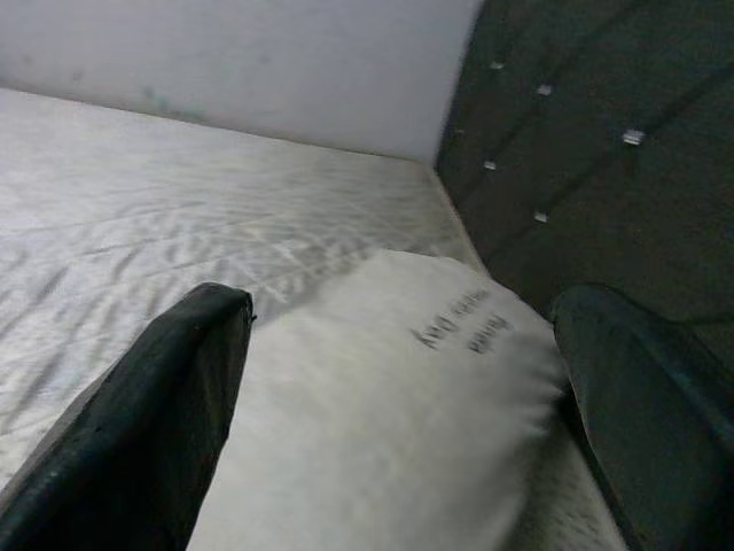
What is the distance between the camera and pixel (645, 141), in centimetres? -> 53.8 centimetres
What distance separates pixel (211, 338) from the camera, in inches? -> 3.1 inches
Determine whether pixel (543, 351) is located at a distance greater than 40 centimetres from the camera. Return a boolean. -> true
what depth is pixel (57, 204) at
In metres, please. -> 0.813 metres
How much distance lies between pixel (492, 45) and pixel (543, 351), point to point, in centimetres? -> 78.7 centimetres
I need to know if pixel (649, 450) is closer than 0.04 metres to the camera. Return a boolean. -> false
